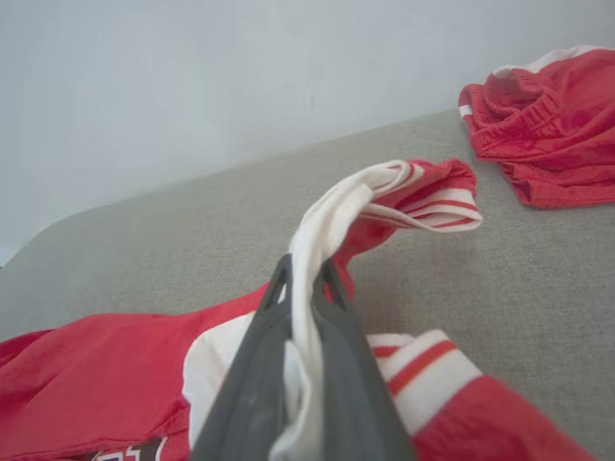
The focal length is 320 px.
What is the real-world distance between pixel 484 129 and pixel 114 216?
44.2 centimetres

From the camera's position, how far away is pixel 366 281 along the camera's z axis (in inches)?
7.88

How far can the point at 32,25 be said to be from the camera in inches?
19.60

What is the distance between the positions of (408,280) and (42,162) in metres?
0.816

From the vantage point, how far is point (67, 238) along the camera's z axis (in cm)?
44.6

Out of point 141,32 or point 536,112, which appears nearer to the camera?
point 536,112

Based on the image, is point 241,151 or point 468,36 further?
point 241,151

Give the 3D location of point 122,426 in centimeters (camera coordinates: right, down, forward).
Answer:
(-11.1, 11.7, 17.8)

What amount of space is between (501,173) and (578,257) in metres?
0.083

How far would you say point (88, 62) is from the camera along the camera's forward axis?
1.712 feet

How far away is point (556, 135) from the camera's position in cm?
18.9

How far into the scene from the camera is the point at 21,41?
1.694ft

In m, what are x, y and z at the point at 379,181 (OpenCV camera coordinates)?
(0.026, -0.018, 0.116)

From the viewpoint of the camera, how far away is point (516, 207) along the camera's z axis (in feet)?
0.650

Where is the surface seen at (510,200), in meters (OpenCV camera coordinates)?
(0.133, -0.020, 0.204)

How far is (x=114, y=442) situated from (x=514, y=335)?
227mm

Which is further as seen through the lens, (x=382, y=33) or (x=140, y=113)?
(x=140, y=113)

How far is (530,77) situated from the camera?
0.223 metres

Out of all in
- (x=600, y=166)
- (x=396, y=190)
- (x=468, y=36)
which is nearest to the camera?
(x=396, y=190)

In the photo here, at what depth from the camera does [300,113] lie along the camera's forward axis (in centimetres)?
51.6

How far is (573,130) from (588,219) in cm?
5.7

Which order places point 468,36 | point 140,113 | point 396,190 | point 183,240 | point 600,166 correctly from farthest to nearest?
point 140,113 > point 468,36 > point 183,240 > point 600,166 > point 396,190

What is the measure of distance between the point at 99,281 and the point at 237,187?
6.73 inches
